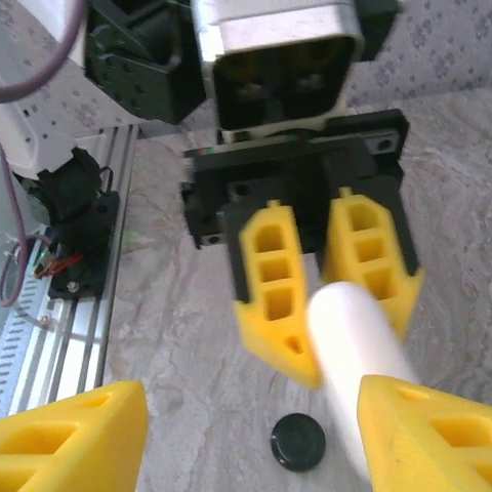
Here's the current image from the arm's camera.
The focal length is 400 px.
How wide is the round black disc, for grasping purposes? Best guess: 1.9 inches.
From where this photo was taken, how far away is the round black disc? 13.8 inches from the camera.
